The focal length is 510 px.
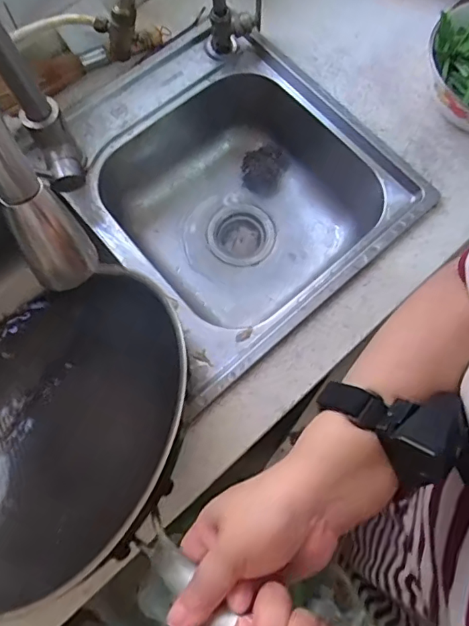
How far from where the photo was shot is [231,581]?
0.338 meters

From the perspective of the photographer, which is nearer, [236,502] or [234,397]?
[236,502]

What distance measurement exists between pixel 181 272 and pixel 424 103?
0.443 metres

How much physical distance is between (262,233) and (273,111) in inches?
7.77

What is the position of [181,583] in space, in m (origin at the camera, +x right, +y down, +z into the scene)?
(-0.036, 0.182, 0.376)

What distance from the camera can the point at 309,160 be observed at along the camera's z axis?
2.644ft

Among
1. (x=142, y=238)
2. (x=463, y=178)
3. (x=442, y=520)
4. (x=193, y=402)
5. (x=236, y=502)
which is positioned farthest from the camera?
(x=142, y=238)

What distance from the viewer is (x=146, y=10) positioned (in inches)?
29.02

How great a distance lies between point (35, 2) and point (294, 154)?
1.473ft

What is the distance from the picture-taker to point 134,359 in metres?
0.645

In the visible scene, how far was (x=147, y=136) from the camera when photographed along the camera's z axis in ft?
2.905

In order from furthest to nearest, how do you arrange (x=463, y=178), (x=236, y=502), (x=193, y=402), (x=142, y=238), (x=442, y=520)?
(x=142, y=238)
(x=463, y=178)
(x=193, y=402)
(x=442, y=520)
(x=236, y=502)

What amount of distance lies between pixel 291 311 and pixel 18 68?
39.3 cm

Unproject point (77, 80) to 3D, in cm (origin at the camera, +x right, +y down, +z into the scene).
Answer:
(-22.2, -32.8, 68.1)

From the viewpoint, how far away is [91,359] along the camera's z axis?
63.9 cm

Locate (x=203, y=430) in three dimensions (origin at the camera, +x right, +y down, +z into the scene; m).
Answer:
(-0.034, 0.124, 0.579)

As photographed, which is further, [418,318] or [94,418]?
[94,418]

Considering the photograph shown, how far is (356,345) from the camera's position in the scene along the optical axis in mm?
618

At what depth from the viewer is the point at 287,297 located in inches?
31.34

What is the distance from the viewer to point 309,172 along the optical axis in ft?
2.687

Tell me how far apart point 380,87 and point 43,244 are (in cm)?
56.6

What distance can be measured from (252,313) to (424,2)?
627 millimetres

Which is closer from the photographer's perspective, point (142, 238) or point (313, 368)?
point (313, 368)
